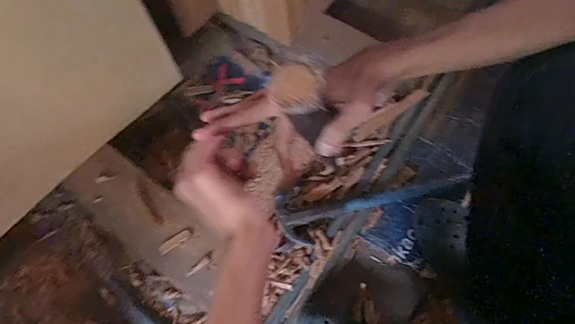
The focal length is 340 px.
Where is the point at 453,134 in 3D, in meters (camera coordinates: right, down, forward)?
(0.346, -0.058, 0.702)

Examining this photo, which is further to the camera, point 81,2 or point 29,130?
point 29,130

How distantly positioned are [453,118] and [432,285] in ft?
1.119

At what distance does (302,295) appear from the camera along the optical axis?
0.594 meters

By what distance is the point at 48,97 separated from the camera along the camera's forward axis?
0.588m

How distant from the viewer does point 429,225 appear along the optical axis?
0.625 metres

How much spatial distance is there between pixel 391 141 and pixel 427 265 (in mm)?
254

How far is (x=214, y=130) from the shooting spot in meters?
0.331

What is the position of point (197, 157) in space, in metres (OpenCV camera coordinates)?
(-0.083, -0.004, 0.308)

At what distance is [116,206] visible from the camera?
63.1 centimetres

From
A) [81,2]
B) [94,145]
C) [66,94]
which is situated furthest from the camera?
[94,145]

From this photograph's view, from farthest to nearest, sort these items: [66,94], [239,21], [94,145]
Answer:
1. [239,21]
2. [94,145]
3. [66,94]

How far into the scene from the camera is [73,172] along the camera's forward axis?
0.667 metres

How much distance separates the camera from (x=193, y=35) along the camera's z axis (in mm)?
821

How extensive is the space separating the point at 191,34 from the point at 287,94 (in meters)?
0.670

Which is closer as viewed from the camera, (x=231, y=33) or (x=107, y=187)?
(x=107, y=187)

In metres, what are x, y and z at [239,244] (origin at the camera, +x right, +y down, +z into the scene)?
(-0.039, 0.066, 0.271)

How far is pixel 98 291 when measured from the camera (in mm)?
643

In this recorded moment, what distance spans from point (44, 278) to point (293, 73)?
689 mm

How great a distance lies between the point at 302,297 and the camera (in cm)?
59.2

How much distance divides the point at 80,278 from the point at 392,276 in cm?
59.8

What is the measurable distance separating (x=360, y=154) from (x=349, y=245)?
185mm
